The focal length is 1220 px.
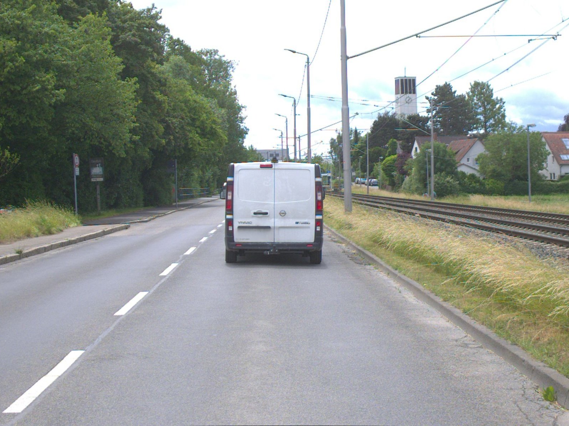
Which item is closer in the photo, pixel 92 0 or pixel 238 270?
pixel 238 270

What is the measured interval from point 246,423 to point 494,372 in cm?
290

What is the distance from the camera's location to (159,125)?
65.4 metres

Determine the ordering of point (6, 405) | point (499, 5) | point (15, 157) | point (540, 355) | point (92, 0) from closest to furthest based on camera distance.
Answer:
point (6, 405), point (540, 355), point (499, 5), point (15, 157), point (92, 0)

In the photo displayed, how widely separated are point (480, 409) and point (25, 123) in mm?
48121

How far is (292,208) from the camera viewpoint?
71.9 ft

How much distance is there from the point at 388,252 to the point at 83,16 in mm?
40304

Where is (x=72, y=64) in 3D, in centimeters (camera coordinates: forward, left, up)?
(5341, 930, 647)

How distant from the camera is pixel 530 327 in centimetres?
1136

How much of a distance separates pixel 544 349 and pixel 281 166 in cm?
1222

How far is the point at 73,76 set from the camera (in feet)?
178

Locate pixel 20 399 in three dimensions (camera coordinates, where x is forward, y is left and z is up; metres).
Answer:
(8.76, 1.90, -1.33)

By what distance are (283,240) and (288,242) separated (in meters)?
0.08

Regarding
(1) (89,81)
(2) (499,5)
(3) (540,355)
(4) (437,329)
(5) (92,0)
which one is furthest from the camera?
(5) (92,0)

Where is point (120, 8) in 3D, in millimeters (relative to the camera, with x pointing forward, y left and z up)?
(64526, 8721, 10800)

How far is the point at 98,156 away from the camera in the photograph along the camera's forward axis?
202 ft

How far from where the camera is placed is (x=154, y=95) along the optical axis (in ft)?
218

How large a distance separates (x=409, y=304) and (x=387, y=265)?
7.17 m

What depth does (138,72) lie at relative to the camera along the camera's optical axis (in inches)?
2622

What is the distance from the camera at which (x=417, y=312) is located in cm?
1450

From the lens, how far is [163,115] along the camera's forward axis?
228 feet

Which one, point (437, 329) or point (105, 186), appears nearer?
point (437, 329)

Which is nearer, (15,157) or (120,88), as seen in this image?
(15,157)
